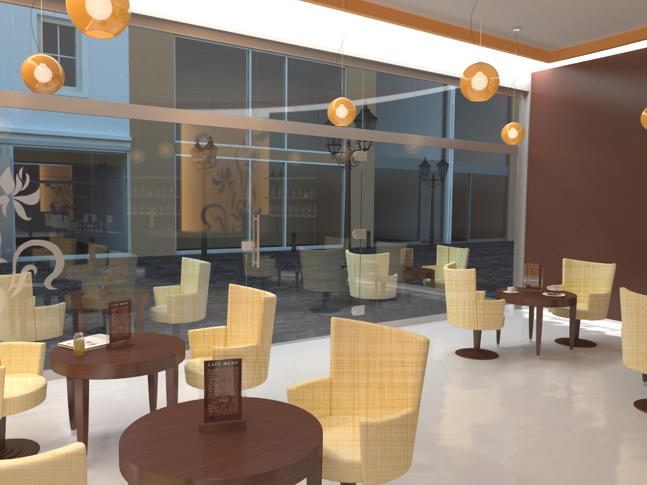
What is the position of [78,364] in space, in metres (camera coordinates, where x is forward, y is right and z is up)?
(3.46, -1.51, -0.75)

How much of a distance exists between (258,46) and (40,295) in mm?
3442

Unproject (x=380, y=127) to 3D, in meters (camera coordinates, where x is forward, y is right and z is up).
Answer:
(7.32, 0.74, 1.50)

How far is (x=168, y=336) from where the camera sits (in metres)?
4.20

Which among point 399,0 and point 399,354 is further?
point 399,0

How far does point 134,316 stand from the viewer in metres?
5.68

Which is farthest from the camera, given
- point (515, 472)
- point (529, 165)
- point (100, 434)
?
point (529, 165)

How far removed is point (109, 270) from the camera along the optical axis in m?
5.51

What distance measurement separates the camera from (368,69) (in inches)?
281

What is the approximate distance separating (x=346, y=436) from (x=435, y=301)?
5.37 metres

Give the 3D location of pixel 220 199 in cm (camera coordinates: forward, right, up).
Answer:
(612, -112, 47)

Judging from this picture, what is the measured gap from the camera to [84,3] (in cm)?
261

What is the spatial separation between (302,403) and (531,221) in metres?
6.88

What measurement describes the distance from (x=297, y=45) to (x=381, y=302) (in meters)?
3.44

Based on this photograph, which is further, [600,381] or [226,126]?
[226,126]

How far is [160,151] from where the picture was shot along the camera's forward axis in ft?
18.8

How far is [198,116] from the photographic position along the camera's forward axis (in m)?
5.91

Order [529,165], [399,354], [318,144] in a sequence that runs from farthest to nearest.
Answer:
1. [529,165]
2. [318,144]
3. [399,354]

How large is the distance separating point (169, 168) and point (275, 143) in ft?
4.28

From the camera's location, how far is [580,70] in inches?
323

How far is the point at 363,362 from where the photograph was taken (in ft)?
10.7

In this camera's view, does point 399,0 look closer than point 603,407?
No

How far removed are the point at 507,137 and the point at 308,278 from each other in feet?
10.5
